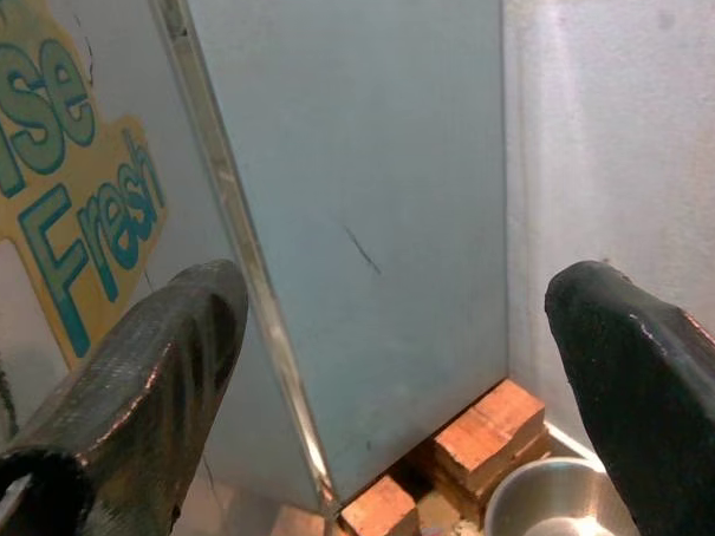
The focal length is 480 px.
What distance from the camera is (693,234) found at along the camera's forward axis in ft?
1.80

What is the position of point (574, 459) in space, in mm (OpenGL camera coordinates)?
(356, -314, -791)

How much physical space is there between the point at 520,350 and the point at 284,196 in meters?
0.54

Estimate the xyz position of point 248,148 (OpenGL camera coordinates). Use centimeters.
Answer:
(-10.3, 11.4, -45.1)

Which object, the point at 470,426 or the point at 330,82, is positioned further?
the point at 470,426

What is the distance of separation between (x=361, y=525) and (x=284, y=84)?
0.62m

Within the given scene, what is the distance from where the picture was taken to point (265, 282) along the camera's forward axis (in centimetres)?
50.7

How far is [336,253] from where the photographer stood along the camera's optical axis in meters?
0.55

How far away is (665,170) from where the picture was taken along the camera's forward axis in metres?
0.55

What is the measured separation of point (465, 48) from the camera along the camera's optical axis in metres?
0.56

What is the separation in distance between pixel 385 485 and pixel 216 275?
0.74 m

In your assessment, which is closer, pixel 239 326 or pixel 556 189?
pixel 239 326

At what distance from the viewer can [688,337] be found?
0.07m

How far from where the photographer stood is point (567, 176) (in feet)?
2.15

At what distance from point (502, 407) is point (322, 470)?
336 millimetres

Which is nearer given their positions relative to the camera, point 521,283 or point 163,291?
point 163,291

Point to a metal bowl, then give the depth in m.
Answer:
(557, 511), 0.778 m

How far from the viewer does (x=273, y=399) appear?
0.56 metres
